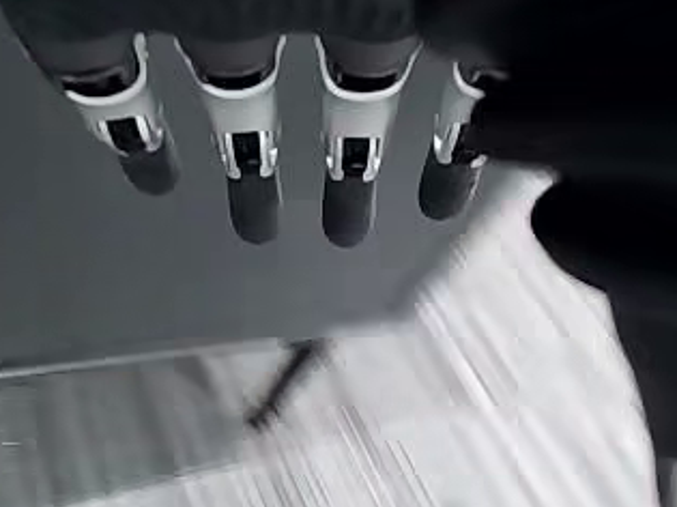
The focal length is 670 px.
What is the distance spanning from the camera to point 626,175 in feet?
0.213

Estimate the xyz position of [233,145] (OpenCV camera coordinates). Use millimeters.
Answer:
(-23, -23, 150)

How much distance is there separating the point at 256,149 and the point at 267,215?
0.028 metres

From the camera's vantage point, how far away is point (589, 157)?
6.5 cm

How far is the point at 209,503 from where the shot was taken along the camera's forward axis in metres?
0.758

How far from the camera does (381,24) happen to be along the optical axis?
0.255ft

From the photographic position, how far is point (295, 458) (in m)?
0.837

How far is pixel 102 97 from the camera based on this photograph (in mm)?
120

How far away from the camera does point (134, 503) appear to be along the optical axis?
0.722 metres

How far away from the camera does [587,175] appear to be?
6.8 centimetres

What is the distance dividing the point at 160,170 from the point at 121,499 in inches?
26.04

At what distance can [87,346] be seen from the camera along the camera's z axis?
1.449 feet

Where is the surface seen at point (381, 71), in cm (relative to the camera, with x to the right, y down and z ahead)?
(0.7, -3.0, 11.5)

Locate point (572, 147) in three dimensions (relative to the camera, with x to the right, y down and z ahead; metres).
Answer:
(0.022, -0.010, 0.065)
